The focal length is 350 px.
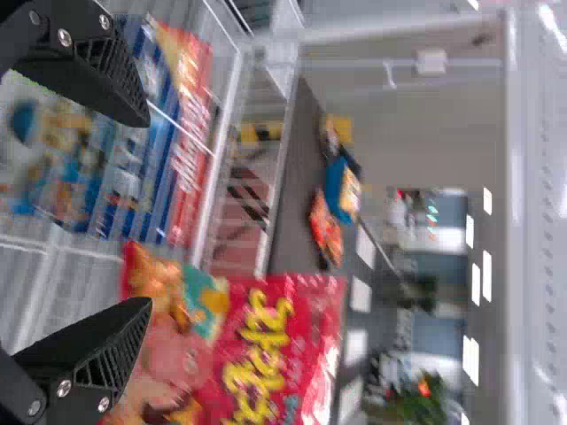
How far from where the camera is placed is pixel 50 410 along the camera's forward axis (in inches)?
3.69

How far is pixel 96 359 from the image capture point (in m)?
0.12

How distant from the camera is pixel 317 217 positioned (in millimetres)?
1392

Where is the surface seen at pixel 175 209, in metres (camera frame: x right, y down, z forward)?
(-0.138, -0.001, 0.433)

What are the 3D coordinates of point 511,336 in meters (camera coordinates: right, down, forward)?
(0.192, 0.109, 0.297)

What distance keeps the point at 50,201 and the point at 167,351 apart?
230 millimetres

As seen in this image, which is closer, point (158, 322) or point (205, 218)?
point (158, 322)

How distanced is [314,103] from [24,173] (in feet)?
3.75

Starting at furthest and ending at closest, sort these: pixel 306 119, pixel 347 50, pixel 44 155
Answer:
1. pixel 347 50
2. pixel 306 119
3. pixel 44 155

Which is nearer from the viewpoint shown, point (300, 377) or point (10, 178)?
point (300, 377)

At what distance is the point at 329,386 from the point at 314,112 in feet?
3.92

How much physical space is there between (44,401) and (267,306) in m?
0.24

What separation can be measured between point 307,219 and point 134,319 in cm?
123.3

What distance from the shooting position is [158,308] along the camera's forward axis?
30.9 cm

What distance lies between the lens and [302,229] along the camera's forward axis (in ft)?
4.35

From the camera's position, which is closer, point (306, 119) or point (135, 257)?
point (135, 257)

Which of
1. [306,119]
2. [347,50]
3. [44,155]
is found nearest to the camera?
[44,155]

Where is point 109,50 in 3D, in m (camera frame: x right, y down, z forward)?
(-0.064, -0.058, 0.124)

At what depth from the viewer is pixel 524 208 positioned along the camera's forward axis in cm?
32.1

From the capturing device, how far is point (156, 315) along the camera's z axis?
30.7cm

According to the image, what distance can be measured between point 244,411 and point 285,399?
0.123 feet

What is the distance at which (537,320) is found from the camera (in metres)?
0.29

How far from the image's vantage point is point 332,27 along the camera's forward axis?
1.498ft
